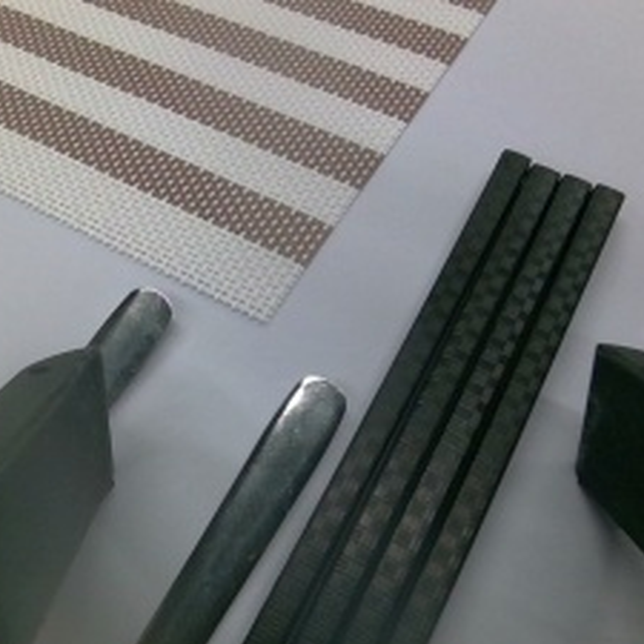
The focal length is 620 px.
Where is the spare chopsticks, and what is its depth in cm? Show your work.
Position in the image: (482, 356)
Endpoints: (368, 411), (500, 481)
Apparent size = sqrt((500 - 368)**2 + (481 - 411)**2) = 149 px
Physical size ~ 2.3 cm
Distance from the camera = focal length * physical size / apparent size = 620 * 2.3 / 149 = 9.6 cm
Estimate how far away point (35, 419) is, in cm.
6.8
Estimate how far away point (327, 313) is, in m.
0.117
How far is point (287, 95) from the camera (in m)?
0.144
